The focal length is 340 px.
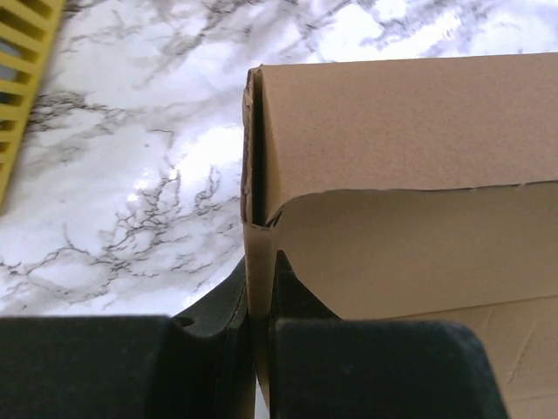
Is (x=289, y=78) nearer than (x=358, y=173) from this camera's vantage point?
No

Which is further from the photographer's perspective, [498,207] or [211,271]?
[211,271]

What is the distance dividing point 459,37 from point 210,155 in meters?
0.186

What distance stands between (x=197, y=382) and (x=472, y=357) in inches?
1.31

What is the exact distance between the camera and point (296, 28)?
223 mm

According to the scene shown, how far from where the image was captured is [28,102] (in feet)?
0.689

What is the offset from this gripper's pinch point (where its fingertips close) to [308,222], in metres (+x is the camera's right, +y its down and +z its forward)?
(0.019, -0.015, 0.011)

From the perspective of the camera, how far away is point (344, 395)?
0.029m

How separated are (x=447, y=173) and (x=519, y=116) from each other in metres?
0.033

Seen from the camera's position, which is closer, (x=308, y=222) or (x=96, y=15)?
(x=308, y=222)

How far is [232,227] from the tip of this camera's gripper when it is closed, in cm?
10.0

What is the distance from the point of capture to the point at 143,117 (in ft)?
0.755

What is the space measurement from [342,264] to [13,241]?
23.3cm

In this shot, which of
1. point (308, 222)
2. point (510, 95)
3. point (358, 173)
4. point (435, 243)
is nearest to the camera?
point (358, 173)

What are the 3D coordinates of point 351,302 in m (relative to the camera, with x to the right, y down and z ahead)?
(0.043, 0.054, 0.208)

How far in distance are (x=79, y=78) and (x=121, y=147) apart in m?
0.052

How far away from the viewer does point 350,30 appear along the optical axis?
0.224 metres

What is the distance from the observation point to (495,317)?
0.229 meters

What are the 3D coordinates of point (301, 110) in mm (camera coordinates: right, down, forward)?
(5, -26, 86)

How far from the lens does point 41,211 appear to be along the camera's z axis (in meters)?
0.239

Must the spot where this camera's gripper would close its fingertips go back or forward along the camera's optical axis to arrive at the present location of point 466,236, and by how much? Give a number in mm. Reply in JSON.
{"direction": "forward", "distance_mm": 32}

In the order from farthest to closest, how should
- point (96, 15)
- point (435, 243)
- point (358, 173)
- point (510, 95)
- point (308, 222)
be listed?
point (96, 15) → point (435, 243) → point (308, 222) → point (510, 95) → point (358, 173)

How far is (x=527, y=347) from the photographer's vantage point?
22.8cm

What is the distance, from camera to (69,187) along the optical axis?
0.237 m

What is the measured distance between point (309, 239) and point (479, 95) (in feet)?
0.321

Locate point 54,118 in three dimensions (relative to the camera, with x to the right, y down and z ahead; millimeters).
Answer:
(-154, -65, 229)

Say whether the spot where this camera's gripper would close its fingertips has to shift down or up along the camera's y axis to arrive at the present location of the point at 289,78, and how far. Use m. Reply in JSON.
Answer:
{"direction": "up", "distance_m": 0.058}
